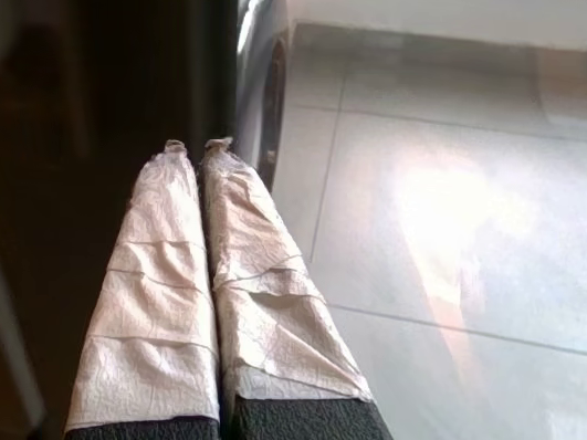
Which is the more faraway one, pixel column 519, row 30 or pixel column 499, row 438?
pixel column 519, row 30
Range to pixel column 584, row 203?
approximately 5.3 feet
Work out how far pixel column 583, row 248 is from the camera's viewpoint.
approximately 5.1 feet
